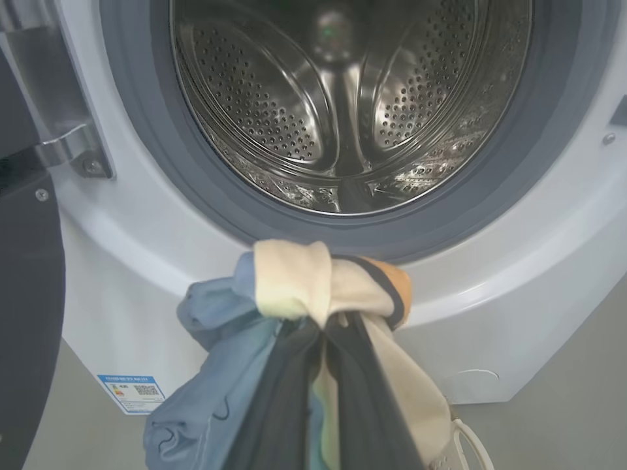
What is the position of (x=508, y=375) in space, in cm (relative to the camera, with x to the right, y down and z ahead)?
(26.3, 19.1, 41.7)

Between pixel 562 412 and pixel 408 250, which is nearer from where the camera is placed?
pixel 408 250

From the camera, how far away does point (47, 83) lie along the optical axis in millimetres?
192

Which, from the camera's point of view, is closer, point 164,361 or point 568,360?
point 164,361

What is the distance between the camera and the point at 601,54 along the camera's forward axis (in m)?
0.190

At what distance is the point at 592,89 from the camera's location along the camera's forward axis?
0.205 metres

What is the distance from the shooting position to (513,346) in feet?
1.220

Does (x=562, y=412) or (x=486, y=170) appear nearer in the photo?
(x=486, y=170)

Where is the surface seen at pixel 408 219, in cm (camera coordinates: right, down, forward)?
(9.7, -1.6, 32.3)

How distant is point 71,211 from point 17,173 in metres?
0.074

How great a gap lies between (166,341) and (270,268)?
31.6 centimetres

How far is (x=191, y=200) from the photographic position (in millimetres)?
264

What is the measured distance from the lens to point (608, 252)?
11.01 inches

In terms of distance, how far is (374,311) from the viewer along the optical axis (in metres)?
0.090

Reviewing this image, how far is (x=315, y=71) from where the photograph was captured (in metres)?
0.493

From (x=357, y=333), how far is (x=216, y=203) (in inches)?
8.74

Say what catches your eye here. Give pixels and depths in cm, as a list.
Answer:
- gasket [371, 245]: 30.0 cm
- clothes [306, 275]: 8.2 cm
- hinge [65, 151]: 20.7 cm
- drum [339, 97]: 51.6 cm

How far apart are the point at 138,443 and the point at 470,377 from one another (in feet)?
1.563
